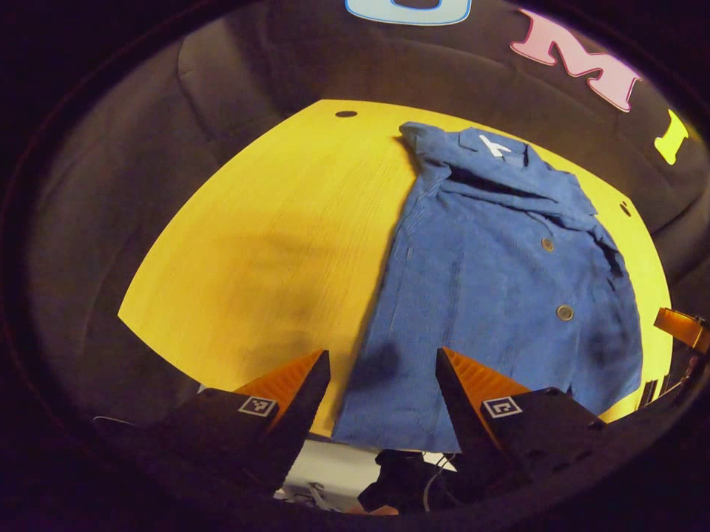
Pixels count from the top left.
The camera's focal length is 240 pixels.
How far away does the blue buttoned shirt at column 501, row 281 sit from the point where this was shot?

~21 centimetres

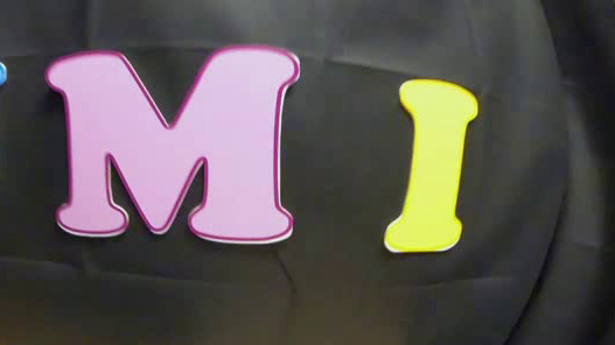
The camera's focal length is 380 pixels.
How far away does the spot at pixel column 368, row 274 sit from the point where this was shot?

~59 centimetres

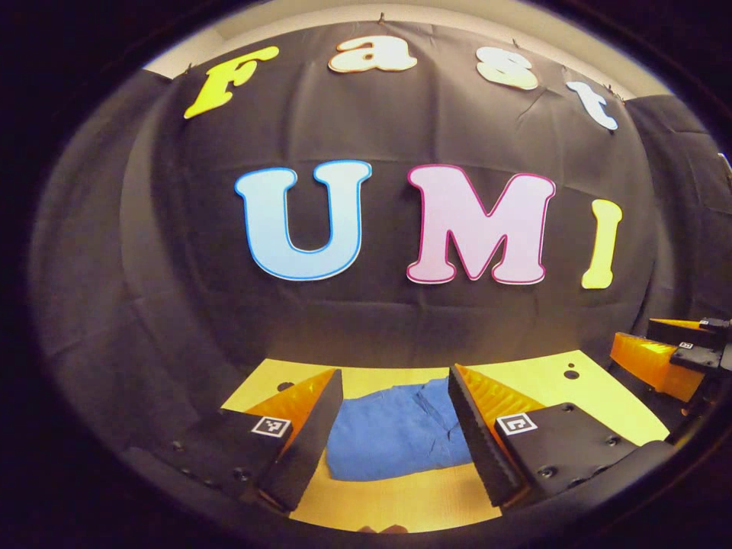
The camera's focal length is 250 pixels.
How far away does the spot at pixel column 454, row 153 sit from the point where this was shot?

~44 centimetres

